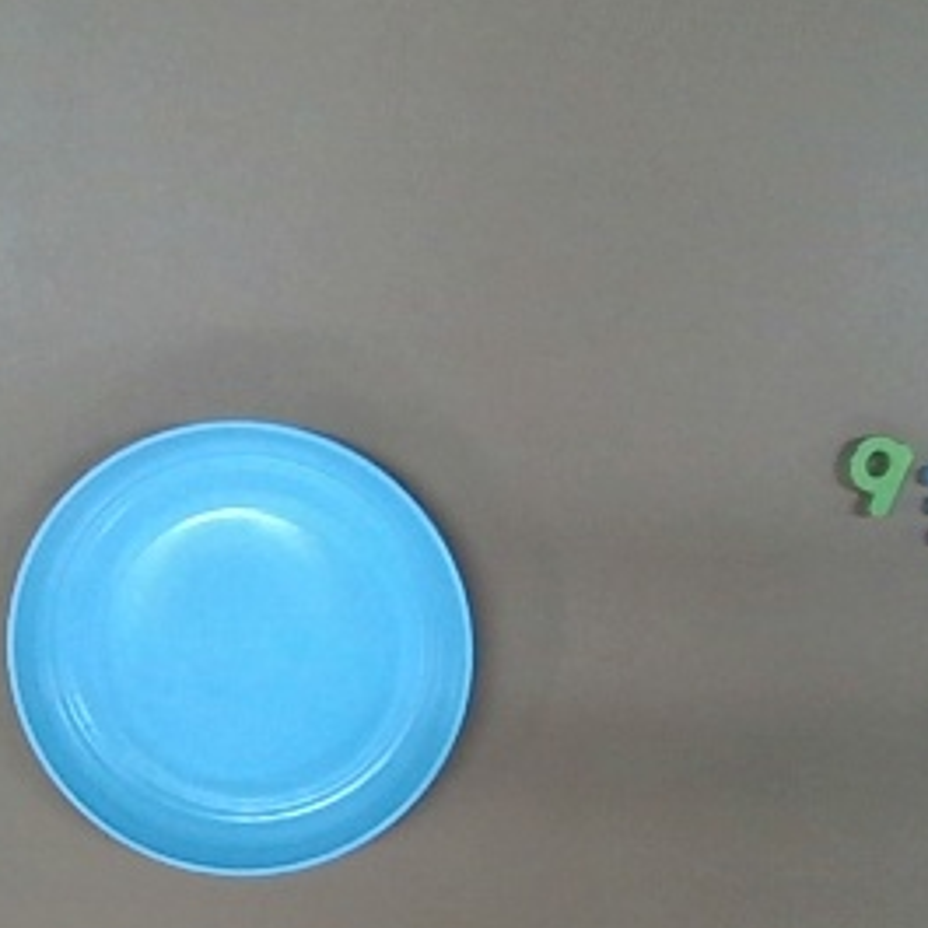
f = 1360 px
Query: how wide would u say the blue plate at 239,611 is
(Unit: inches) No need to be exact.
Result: ~8 inches.
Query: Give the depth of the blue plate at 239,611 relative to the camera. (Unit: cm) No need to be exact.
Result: ~60 centimetres.
